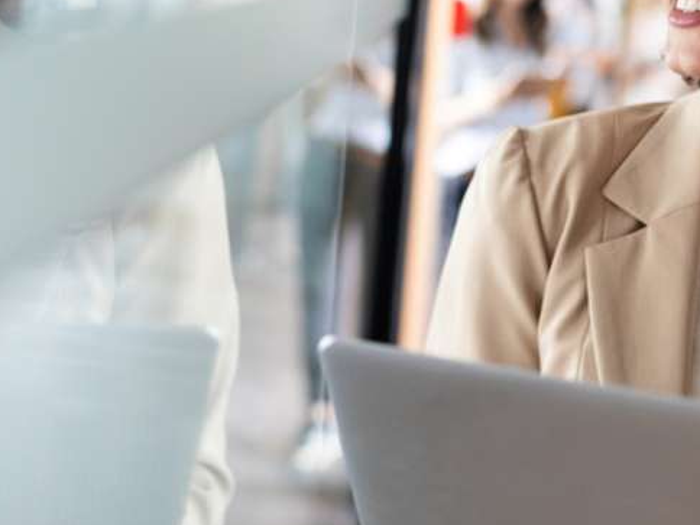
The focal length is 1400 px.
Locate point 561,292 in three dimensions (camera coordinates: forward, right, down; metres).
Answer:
(1.29, 0.20, 0.03)

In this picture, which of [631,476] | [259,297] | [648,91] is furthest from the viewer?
[648,91]

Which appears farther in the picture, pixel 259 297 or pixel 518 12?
pixel 518 12

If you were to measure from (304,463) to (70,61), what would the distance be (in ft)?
4.75

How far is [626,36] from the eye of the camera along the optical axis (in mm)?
9378

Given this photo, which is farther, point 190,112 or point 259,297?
point 259,297

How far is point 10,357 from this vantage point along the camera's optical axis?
1.43 ft

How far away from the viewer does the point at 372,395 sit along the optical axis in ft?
2.90

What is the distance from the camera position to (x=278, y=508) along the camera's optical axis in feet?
4.96

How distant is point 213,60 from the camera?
0.75 meters

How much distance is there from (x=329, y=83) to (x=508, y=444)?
2.40ft

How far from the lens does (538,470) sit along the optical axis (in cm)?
87

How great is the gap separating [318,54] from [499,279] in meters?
0.28

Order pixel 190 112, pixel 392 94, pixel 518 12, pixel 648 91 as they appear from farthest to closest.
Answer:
pixel 648 91 → pixel 518 12 → pixel 392 94 → pixel 190 112

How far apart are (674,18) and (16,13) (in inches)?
38.2

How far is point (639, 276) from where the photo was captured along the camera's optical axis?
1.26m

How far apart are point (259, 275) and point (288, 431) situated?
2.06 ft

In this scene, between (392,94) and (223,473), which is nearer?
(223,473)

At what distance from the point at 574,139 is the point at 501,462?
1.73ft

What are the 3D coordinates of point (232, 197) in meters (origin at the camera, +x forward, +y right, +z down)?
(0.87, -0.07, -0.04)

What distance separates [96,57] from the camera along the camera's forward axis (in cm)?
50

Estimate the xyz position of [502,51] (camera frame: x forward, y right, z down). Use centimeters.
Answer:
(520, 57, -79)

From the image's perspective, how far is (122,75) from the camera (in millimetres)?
538
